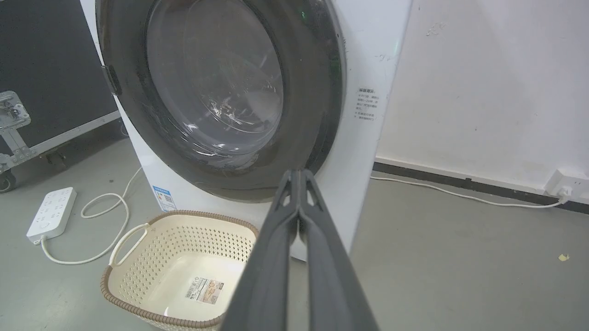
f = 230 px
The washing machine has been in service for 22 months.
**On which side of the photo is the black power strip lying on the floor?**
The power strip is white, on the left.

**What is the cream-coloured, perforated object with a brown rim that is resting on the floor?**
Basket

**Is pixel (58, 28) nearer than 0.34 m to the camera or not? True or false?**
false

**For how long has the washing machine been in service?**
The washing machine has been in service for 22 months.

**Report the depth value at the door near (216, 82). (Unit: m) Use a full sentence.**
The door near (216, 82) is at a depth of 0.454 m.

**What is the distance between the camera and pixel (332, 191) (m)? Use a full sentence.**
From the lens, pixel (332, 191) is about 0.433 m away.

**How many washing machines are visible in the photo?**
There is one washing machine visible.

